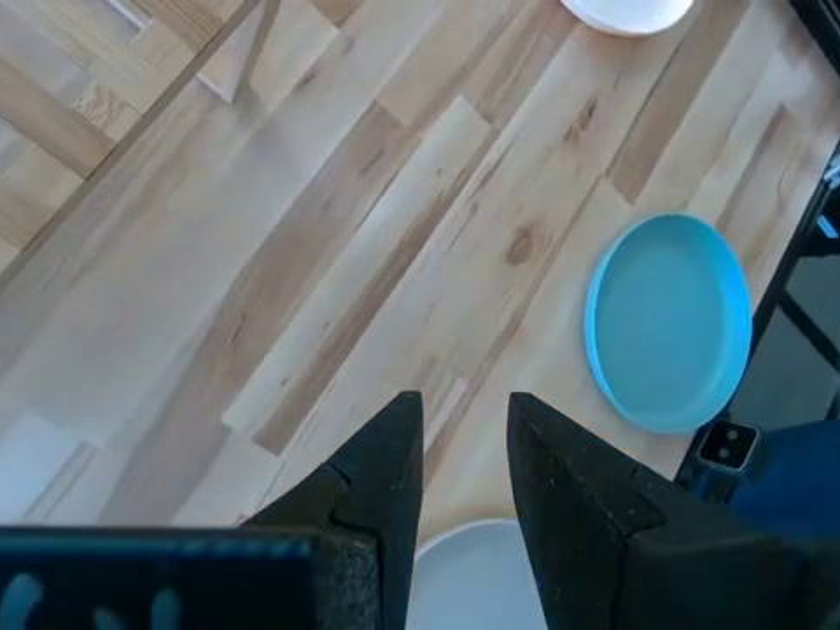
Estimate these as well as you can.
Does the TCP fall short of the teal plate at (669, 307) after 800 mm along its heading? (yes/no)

No

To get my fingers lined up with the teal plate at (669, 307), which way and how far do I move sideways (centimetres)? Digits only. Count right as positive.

20.9

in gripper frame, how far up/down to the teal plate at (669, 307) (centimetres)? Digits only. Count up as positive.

-10.5

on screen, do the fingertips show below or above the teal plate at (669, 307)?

Below

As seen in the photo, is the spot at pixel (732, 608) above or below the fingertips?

Below

